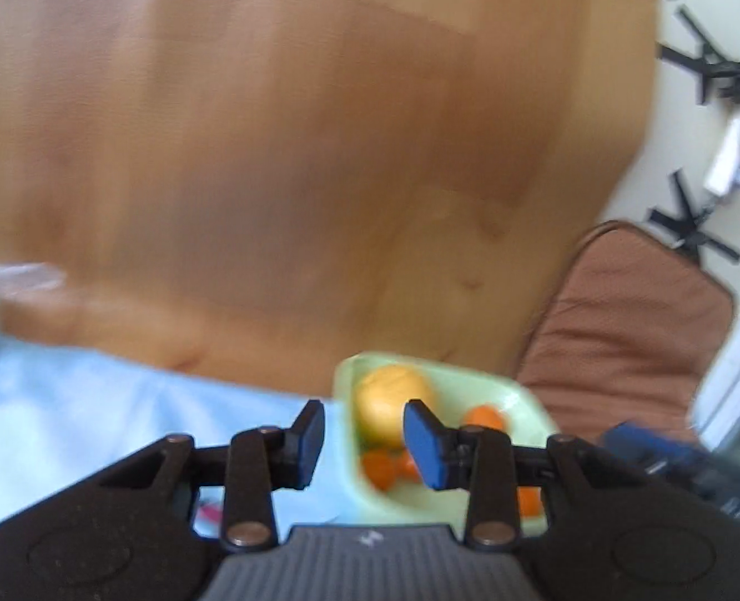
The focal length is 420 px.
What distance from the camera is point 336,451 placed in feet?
0.95

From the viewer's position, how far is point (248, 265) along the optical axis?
1.080ft

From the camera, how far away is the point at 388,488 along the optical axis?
0.26 metres

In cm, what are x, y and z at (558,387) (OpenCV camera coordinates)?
(20.7, 9.4, 41.4)

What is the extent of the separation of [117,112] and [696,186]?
0.57m

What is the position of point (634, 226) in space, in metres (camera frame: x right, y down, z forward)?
(0.266, -0.077, 0.351)

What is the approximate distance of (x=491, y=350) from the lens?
0.41 m

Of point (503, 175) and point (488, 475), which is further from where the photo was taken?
point (503, 175)

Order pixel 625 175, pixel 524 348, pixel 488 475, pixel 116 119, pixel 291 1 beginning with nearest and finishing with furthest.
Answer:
pixel 488 475, pixel 291 1, pixel 116 119, pixel 625 175, pixel 524 348

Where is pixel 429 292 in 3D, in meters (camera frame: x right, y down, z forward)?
(0.053, -0.007, 0.367)

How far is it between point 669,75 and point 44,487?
0.61 m

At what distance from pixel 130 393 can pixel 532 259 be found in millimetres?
360

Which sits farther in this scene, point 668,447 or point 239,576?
point 668,447

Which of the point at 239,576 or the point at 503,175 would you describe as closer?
the point at 239,576

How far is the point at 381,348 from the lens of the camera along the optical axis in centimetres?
39.0

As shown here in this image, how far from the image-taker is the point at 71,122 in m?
0.25

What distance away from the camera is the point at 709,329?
424 mm

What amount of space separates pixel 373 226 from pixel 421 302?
88 millimetres

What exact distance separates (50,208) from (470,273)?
385 mm

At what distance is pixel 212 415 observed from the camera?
0.28m

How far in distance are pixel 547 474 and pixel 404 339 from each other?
0.30m

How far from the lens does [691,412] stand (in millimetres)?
475

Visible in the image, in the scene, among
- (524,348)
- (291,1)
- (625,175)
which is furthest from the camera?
(524,348)
